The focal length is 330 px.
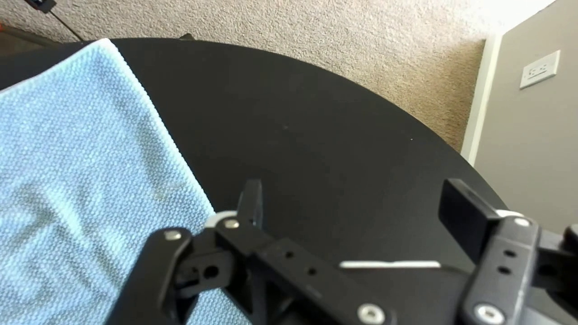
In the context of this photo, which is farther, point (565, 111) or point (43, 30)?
point (43, 30)

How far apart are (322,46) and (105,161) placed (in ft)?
3.38

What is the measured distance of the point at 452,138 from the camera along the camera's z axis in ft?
4.19

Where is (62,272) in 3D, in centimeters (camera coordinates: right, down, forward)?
(-24.1, 11.6, 35.1)

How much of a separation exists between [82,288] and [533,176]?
1.09m

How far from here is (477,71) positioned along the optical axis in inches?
52.15

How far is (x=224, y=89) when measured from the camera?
407mm

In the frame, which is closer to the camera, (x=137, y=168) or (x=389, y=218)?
(x=137, y=168)

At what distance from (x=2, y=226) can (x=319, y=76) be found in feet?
1.29

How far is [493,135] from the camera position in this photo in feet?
3.79

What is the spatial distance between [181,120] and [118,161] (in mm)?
83

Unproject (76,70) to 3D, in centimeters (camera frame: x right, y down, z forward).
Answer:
(-24.2, -10.6, 37.5)

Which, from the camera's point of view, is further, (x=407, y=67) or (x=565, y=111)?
(x=407, y=67)

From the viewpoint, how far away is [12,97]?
365 millimetres

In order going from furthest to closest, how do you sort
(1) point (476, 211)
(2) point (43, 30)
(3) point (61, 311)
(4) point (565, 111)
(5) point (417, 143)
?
1. (2) point (43, 30)
2. (4) point (565, 111)
3. (5) point (417, 143)
4. (3) point (61, 311)
5. (1) point (476, 211)

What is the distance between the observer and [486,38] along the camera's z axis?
134.7 cm

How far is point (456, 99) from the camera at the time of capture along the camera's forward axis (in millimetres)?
1298

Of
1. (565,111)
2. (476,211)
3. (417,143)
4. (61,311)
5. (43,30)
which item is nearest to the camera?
(476,211)

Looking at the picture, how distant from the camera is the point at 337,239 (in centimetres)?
40.1

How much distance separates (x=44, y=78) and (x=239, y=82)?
21.6 centimetres

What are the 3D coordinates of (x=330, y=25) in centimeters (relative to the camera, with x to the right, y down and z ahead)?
(14.9, -52.7, 126.0)

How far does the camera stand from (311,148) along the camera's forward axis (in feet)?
1.35

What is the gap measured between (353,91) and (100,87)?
0.30 m
